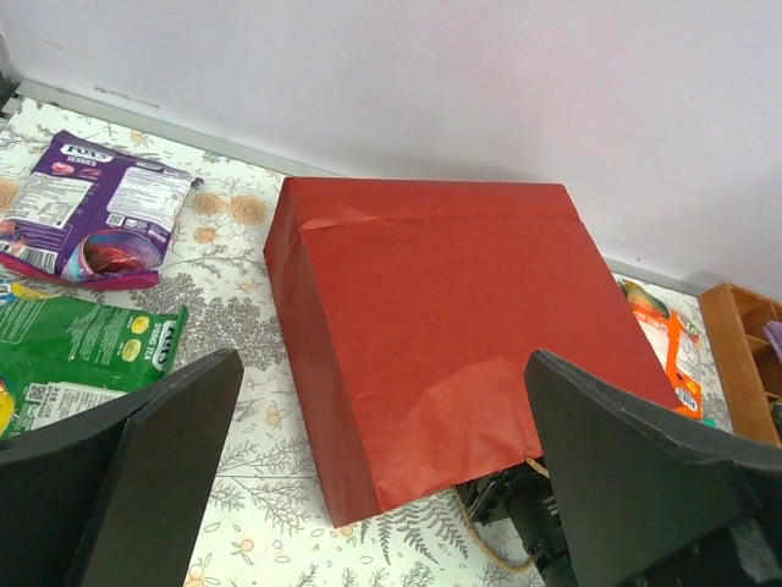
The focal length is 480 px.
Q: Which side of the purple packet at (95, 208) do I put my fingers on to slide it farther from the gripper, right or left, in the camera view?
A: Right.
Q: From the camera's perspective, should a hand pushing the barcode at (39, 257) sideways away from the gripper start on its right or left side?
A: Right.
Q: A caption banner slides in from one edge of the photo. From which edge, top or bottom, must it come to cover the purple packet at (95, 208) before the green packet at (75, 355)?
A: Top.
